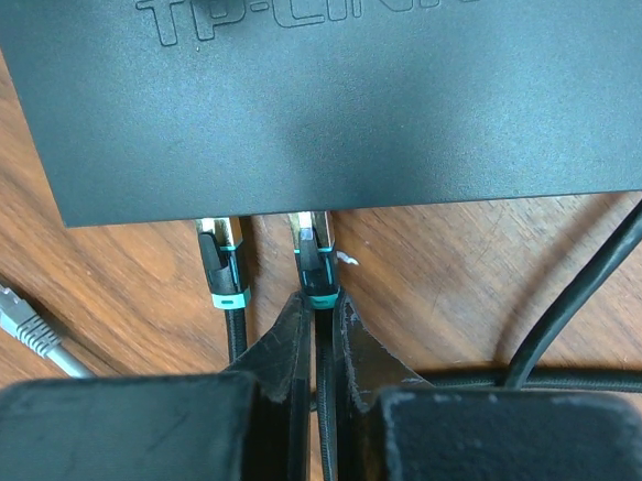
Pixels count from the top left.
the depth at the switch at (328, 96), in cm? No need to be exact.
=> 10 centimeters
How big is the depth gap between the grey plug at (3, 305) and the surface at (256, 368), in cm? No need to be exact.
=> 8 centimeters
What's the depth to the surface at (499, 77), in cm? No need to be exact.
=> 9 centimeters
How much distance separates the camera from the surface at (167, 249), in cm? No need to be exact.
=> 15 centimeters
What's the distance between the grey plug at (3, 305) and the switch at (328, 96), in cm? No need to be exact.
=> 15 centimeters
